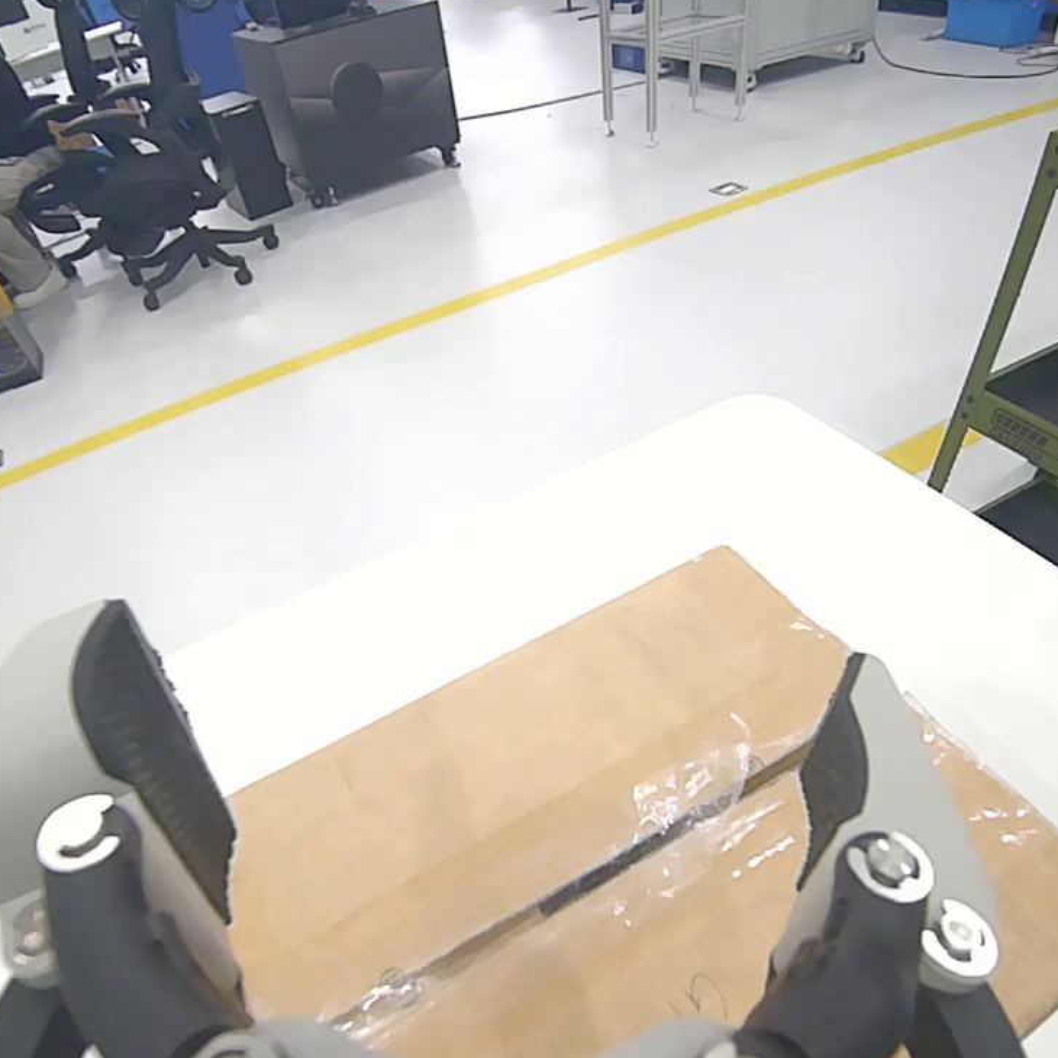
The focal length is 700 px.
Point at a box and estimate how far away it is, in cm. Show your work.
Pixel: (1003, 21)
Edge pixels: (948, 14), (1039, 24)
Size in pixels = √((1039 - 948)² + (24 - 14)²) = 92 px
True size ≈ 51.6 cm
Distance = focal length × true size / size in pixels = 700 × 51.6 / 92 = 392.6 cm
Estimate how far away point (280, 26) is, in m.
2.921
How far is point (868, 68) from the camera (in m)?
3.725
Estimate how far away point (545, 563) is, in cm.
62.5
